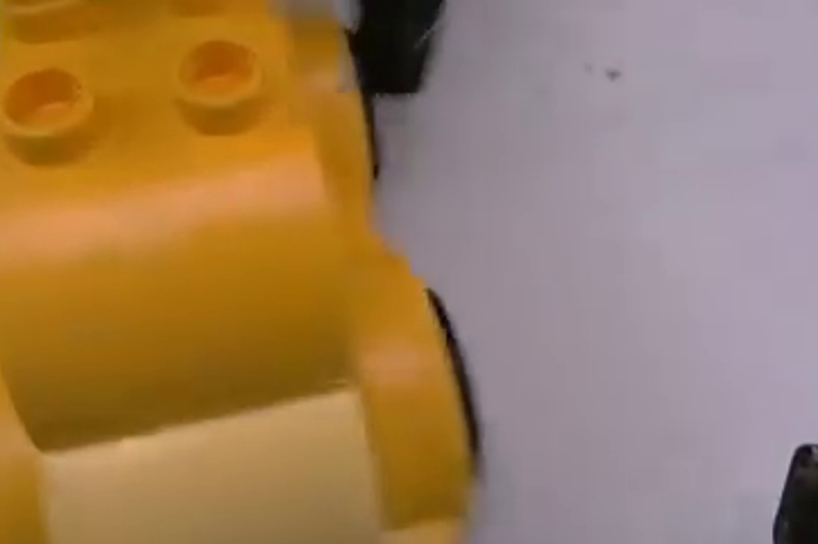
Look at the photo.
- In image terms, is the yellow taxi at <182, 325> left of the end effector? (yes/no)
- Yes.
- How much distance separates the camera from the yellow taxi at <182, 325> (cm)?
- Roughly 8 cm.
